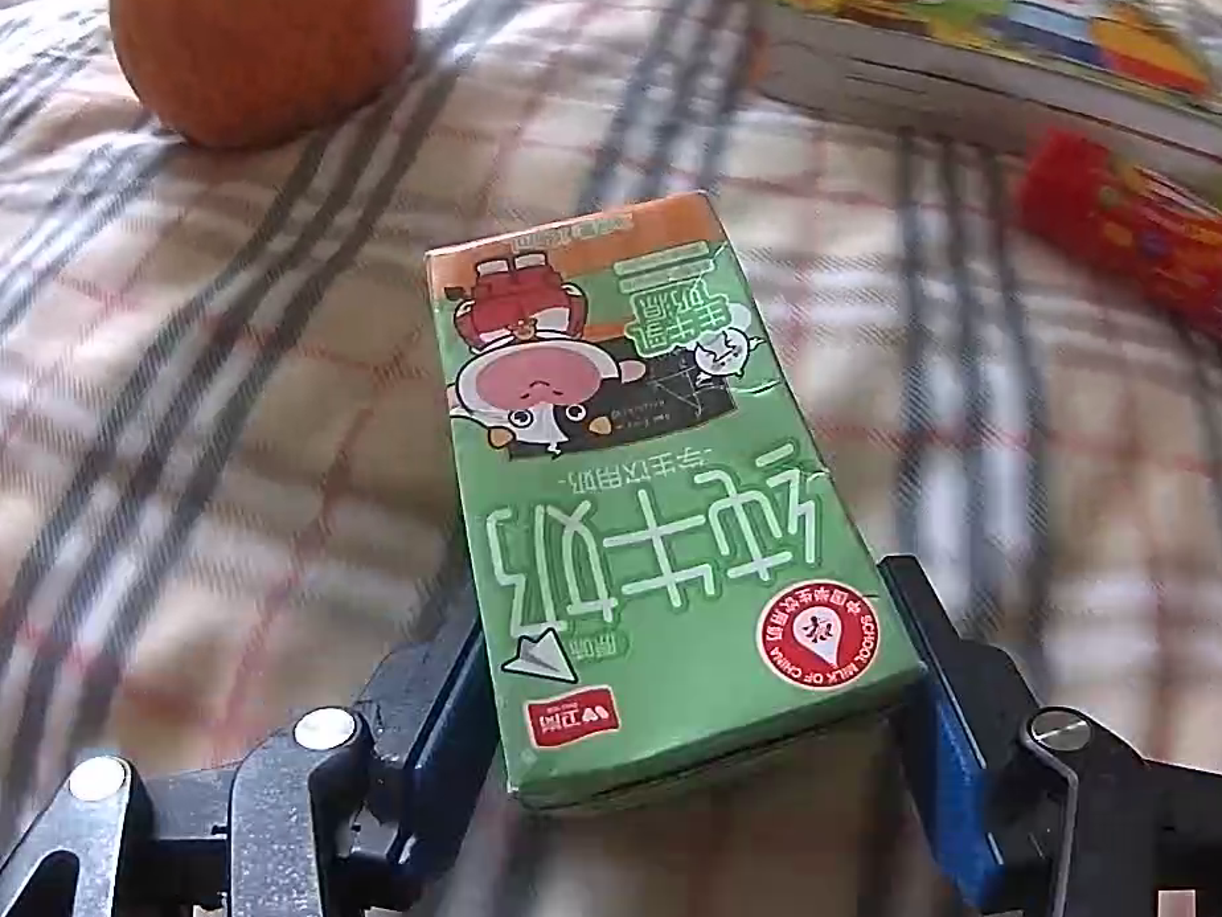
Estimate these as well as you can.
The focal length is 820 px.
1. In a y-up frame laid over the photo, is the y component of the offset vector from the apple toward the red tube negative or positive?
Negative.
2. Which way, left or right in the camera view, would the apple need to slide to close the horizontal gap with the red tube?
Right.
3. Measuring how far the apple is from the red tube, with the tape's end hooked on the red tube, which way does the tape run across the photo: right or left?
Left.
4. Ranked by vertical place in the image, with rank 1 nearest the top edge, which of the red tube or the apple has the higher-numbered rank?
The red tube.
